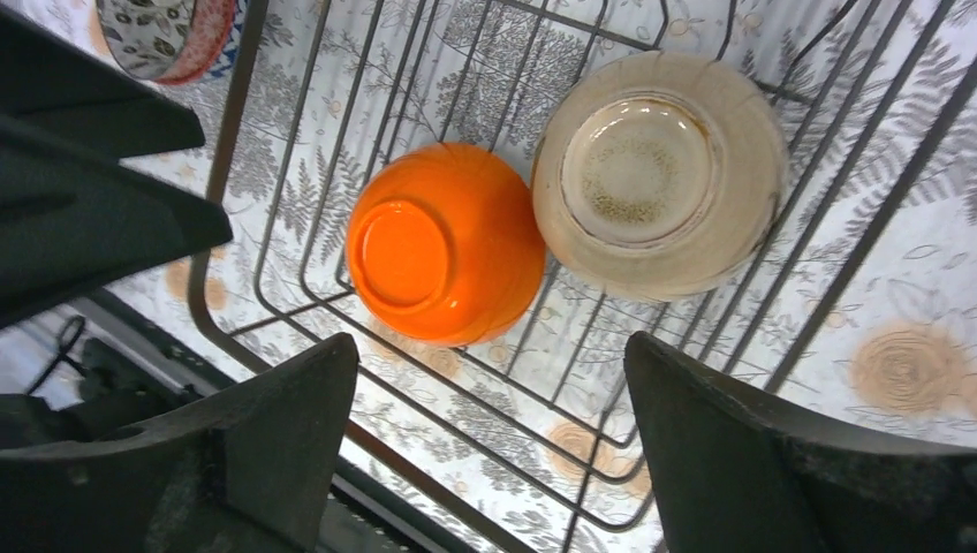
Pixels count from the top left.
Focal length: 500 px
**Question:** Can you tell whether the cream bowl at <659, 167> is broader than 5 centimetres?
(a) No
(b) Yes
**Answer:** b

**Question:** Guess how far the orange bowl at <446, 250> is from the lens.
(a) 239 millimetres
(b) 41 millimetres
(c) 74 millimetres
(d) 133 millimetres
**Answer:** a

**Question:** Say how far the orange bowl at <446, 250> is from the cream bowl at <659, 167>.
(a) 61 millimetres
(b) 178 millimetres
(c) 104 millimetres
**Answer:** c

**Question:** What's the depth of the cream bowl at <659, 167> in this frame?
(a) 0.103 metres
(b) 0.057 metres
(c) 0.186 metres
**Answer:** c

